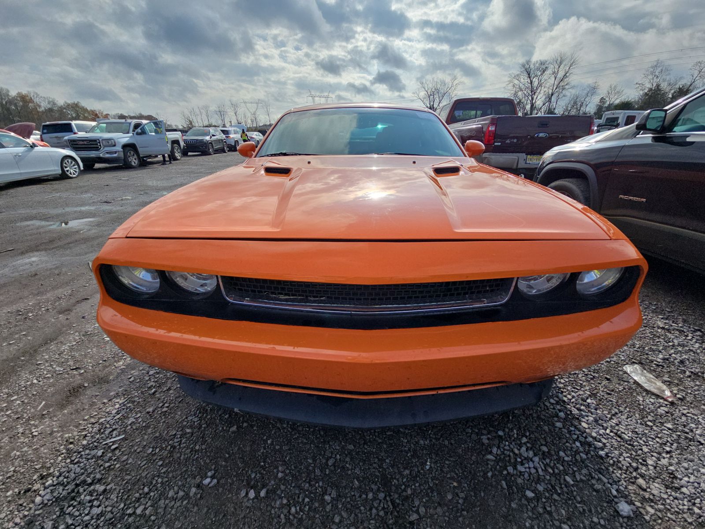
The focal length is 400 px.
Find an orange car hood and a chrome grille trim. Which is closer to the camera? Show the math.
Orange car hood: at (363, 204), depth ≈ 153.7 cm
Chrome grille trim: at (366, 295), depth ≈ 135.6 cm
Comparison: 135.6 < 153.7
Closer to the camera: chrome grille trim
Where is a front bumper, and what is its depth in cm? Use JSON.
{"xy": [368, 348], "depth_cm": 128.4}
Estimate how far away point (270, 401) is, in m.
1.467
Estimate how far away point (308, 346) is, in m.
1.294
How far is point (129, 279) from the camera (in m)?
1.455
